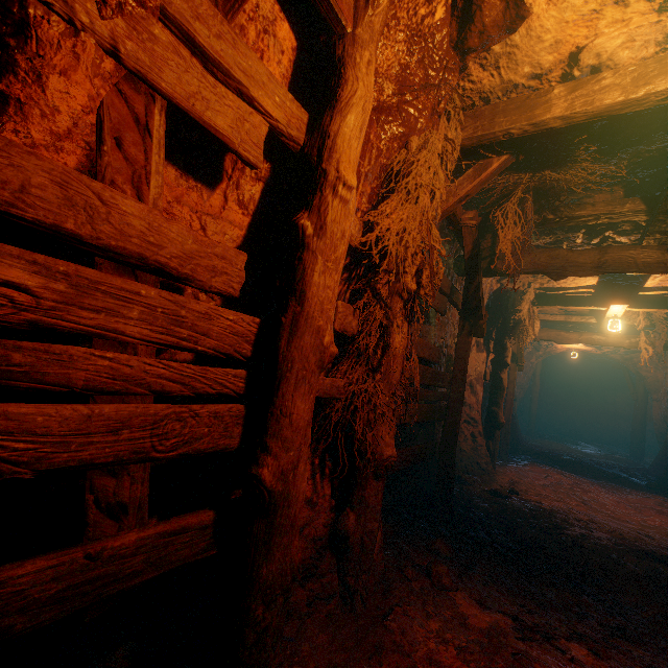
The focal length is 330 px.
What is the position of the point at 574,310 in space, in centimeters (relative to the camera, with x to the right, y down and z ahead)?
(661, -65, 918)

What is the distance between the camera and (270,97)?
1.79 meters

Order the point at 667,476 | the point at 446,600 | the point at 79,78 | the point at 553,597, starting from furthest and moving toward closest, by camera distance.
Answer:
1. the point at 667,476
2. the point at 553,597
3. the point at 446,600
4. the point at 79,78

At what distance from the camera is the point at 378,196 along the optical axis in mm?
2961

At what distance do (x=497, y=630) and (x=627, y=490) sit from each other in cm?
840

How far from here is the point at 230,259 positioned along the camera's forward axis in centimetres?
166

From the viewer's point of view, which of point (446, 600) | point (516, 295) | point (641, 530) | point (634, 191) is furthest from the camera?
point (516, 295)

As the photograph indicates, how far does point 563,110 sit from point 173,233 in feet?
10.0

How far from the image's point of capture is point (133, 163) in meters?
1.35

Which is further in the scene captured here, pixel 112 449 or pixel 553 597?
pixel 553 597

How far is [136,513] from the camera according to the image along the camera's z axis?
4.84 ft

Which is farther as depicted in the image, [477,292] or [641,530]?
[641,530]

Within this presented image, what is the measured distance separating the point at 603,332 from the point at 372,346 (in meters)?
9.83

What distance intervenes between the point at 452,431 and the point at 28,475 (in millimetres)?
4748

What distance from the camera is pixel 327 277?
6.24ft

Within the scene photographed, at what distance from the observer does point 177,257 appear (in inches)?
56.7

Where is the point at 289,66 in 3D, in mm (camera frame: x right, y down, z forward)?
(-285, -1717, 2143)

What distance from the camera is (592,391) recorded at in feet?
65.2

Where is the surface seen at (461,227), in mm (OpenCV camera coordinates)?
(1573, -1316, 4109)

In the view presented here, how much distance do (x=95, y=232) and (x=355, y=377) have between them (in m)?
1.94

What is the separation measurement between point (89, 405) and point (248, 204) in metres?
1.38

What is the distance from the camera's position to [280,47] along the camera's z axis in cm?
204
